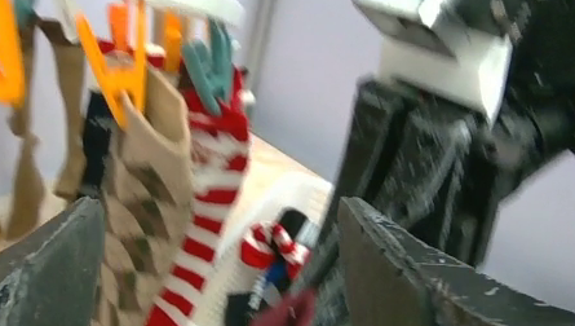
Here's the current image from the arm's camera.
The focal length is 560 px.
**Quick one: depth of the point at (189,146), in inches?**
9.7 in, roughly.

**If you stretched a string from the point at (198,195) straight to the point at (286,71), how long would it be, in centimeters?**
Roughly 73.8 cm in a straight line.

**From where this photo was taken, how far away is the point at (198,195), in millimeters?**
That's 409 mm.

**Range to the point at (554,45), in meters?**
It's roughly 0.283 m from the lens.

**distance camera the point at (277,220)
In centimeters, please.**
Roughly 81.0 cm.

